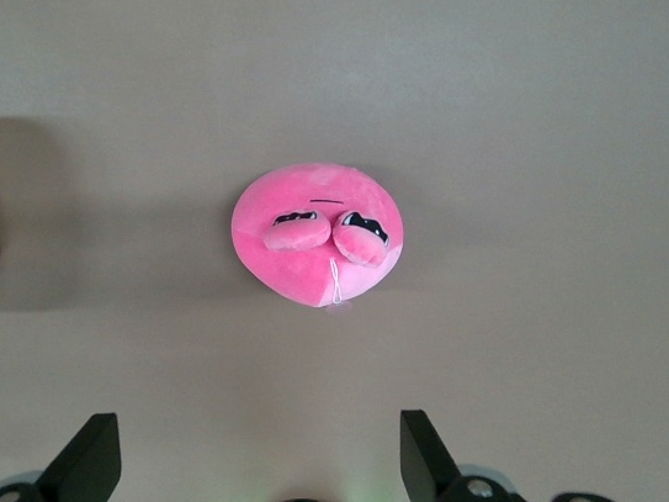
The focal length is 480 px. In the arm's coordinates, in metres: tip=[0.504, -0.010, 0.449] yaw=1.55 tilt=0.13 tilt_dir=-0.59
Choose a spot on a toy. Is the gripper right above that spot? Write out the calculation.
Toy: pixel (317, 228)
Spot straight below the gripper: (297, 245)
Gap right in the image ≈ 0.018 m
Gap up in the image ≈ 0.014 m
Image right, in the arm's axes = (cos(yaw), sin(yaw)) = (cos(1.55), sin(1.55)) = (0.021, 1.000)
Image up, in the arm's axes = (-sin(yaw), cos(yaw)) = (-1.000, 0.021)
Move = gap right * image right + gap up * image up = 0.018 * (0.021, 1.000) + 0.014 * (-1.000, 0.021) = (-0.014, 0.018) m
New position = tip + move = (0.504, -0.010) + (-0.014, 0.018) = (0.490, 0.008) m
Length of the move = sqrt((-0.014)^2 + 0.018^2) = 0.023 m
Lined up (within 0.02 m)? 0.023 >= 0.02, so no
